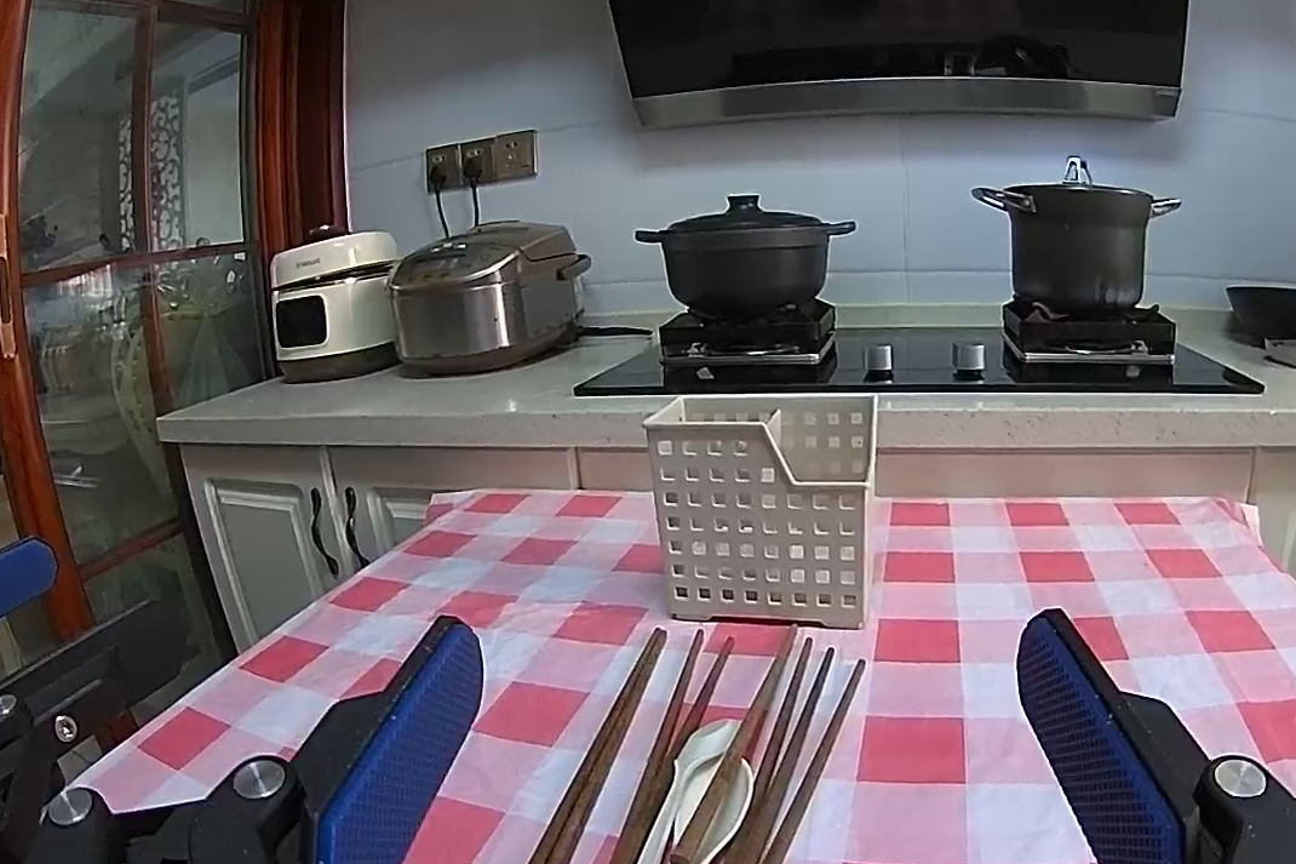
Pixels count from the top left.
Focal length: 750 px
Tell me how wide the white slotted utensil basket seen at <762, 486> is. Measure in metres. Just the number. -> 0.141
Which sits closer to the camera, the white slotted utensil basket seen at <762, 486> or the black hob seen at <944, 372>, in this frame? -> white slotted utensil basket
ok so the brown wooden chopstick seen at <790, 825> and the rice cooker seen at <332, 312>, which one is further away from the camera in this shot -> rice cooker
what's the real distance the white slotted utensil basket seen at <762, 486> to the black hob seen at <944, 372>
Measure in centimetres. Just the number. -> 41.5
